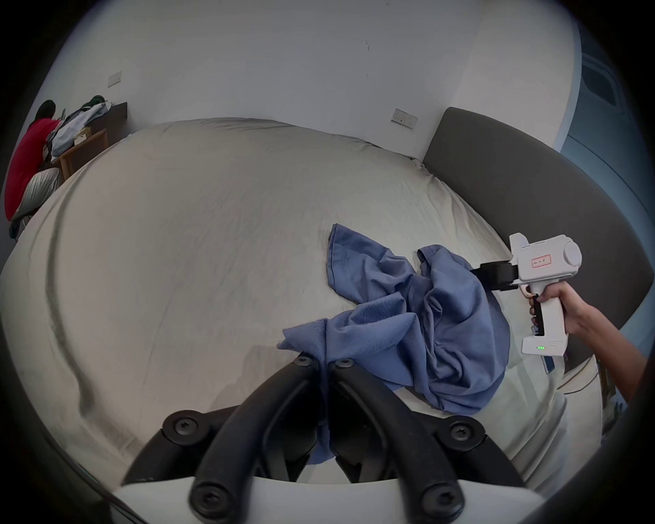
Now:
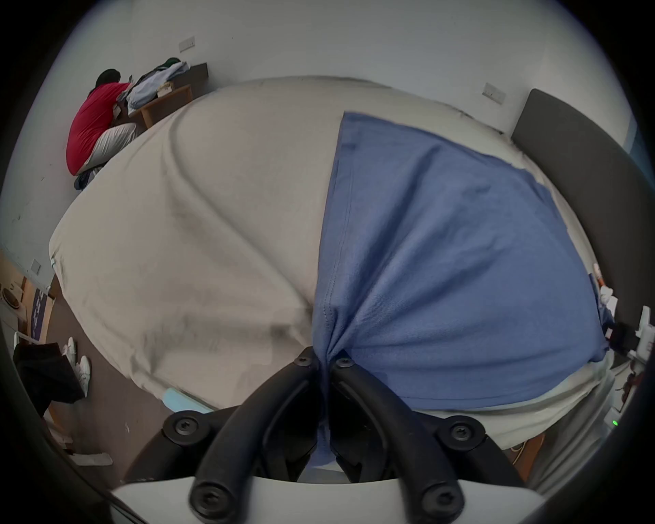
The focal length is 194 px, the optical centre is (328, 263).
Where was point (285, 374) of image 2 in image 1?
on the gripper
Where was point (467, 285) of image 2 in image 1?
hidden
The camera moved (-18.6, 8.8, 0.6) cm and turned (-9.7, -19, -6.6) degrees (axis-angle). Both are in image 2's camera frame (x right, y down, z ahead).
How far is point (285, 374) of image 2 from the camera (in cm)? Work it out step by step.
Same point in image 1: it moves with the camera, so can't triangulate
Estimated depth ≈ 8.2 cm
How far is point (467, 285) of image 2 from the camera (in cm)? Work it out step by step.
Same point in image 1: hidden, so can't triangulate
Estimated depth ≈ 16.9 cm
